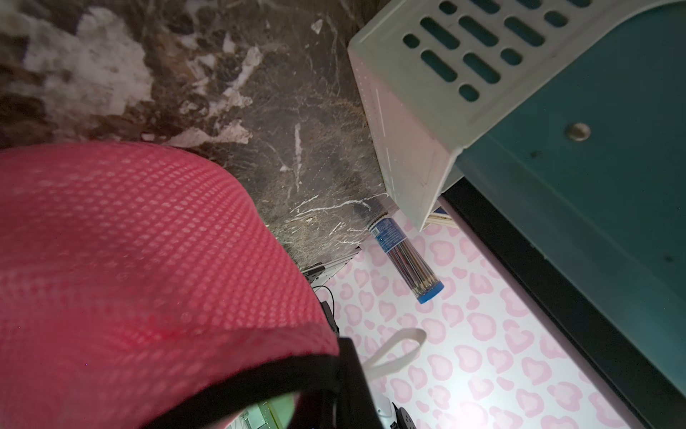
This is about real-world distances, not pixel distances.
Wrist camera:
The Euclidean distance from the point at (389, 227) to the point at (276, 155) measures 44.6 cm.
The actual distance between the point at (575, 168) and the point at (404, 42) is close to 10.3 cm.
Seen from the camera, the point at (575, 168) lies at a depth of 10.4 cm.
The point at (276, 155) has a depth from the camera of 18.0 cm.
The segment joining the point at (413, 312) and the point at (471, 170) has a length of 72.1 cm.
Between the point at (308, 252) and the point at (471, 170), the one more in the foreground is the point at (471, 170).
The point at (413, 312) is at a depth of 75.0 cm.
